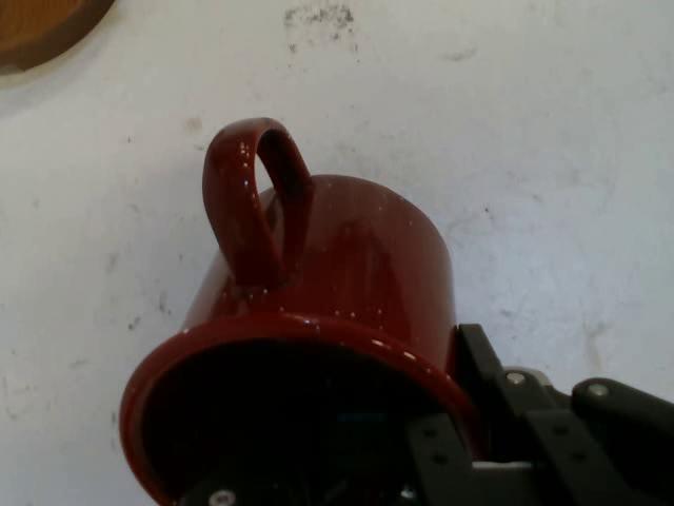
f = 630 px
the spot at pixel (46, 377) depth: 29.5 cm
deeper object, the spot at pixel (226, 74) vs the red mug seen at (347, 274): The spot at pixel (226, 74)
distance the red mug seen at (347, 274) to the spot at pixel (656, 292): 16.8 cm
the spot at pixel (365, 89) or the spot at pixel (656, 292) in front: The spot at pixel (656, 292)
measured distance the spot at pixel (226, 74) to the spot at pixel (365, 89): 7.1 cm
